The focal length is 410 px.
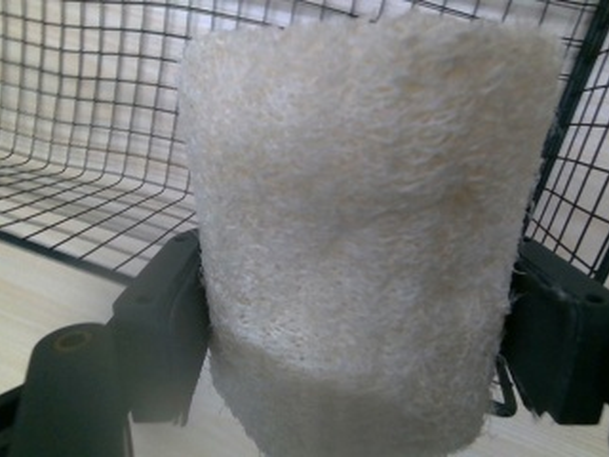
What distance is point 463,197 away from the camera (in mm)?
57

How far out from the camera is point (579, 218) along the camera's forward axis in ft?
0.583

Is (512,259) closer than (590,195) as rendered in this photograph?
Yes

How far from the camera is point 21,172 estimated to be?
0.254 meters

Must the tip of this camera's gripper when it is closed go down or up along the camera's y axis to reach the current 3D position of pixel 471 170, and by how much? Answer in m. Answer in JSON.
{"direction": "up", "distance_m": 0.016}

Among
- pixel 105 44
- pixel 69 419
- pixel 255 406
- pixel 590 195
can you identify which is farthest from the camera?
pixel 105 44

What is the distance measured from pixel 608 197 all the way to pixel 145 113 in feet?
0.738

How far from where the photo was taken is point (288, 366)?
71mm

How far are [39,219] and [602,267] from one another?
290 millimetres

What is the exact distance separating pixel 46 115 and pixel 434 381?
258mm

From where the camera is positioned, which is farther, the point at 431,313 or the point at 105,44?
the point at 105,44

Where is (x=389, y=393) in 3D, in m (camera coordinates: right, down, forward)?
(0.014, 0.028, 0.069)

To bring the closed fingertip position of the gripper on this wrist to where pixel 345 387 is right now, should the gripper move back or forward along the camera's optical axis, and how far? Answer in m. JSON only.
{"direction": "back", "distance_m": 0.043}

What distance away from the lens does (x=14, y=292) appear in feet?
0.923

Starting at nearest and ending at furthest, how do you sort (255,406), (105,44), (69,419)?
1. (69,419)
2. (255,406)
3. (105,44)

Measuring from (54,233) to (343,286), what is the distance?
25.6 centimetres

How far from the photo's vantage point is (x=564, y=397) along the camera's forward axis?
7.0cm

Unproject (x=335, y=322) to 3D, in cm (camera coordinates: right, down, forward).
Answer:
(0.5, 1.5, 6.5)

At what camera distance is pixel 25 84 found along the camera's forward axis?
23.9cm

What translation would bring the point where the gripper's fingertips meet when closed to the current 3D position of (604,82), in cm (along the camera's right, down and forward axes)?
(11.0, -6.7, 5.0)

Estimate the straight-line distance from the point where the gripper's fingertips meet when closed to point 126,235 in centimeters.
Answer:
17.5

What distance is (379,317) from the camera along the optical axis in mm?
64

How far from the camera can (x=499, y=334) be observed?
75 millimetres

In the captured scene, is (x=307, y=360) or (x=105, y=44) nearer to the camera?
(x=307, y=360)

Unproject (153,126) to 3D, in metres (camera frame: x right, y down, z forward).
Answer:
(-0.081, -0.055, 0.222)
